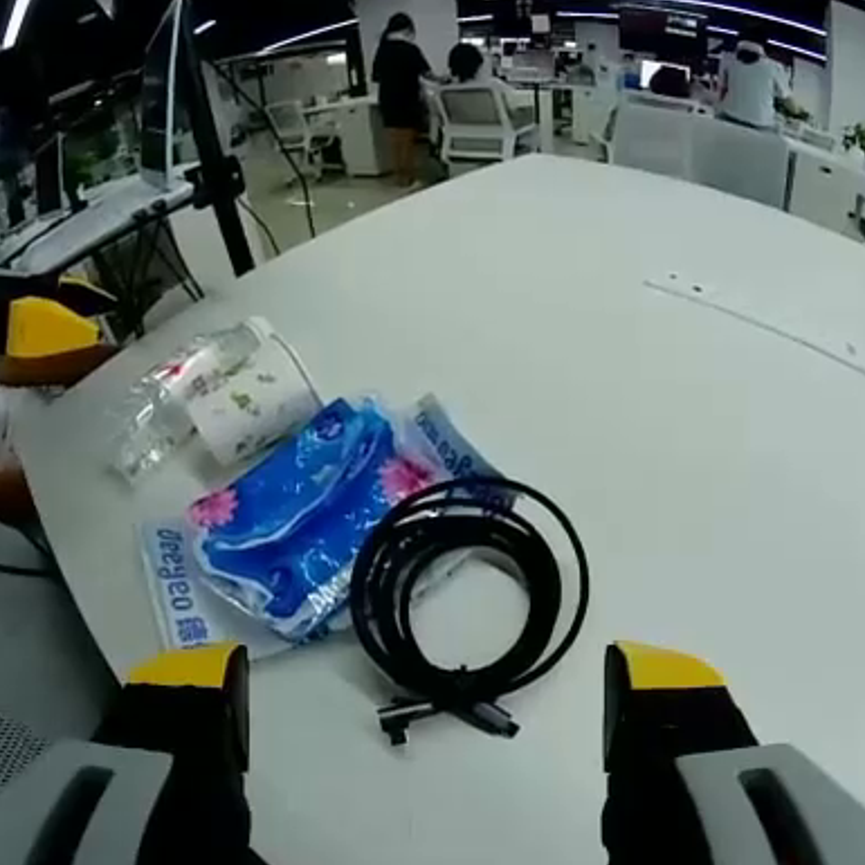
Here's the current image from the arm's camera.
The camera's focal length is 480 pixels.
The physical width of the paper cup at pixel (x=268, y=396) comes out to 5.4 centimetres.
